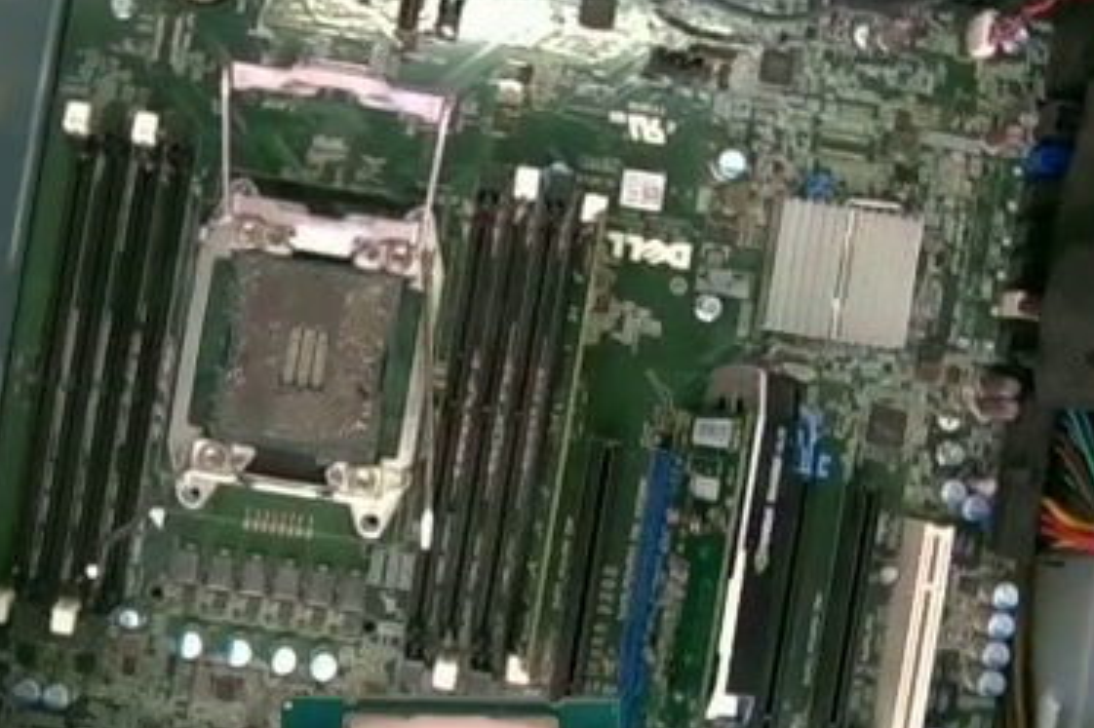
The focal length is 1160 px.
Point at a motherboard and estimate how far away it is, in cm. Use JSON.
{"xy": [513, 325], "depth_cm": 35.8}
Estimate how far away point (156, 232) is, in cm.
35.9
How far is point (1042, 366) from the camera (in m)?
0.334
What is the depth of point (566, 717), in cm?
15.6
